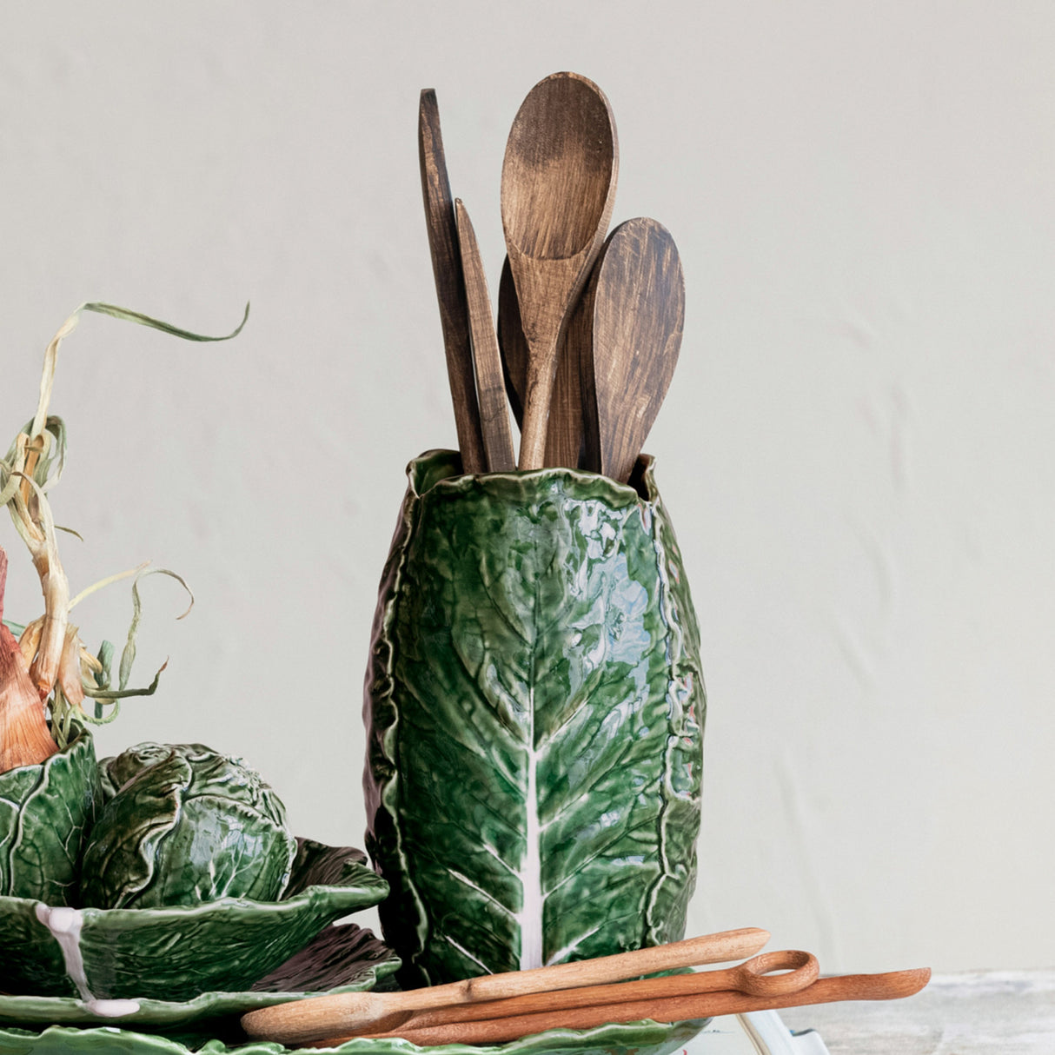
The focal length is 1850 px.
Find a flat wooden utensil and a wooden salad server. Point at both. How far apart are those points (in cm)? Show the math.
Flat wooden utensil: at (491, 986), depth ≈ 86.3 cm
Wooden salad server: at (664, 1010), depth ≈ 85.1 cm
Difference across the image ≈ 8.0 cm
Depth difference = 86.3 - 85.1 = 1.2 cm
Total distance = √(difference across the image² + depth difference²) = √(8.0² + 1.2²) = 8.1 cm
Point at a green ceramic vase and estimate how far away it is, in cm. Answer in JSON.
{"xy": [533, 721], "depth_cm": 90.3}
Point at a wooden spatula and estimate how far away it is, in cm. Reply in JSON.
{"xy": [449, 281], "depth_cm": 97.1}
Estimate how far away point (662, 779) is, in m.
0.93
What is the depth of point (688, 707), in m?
0.94
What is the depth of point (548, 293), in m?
0.95
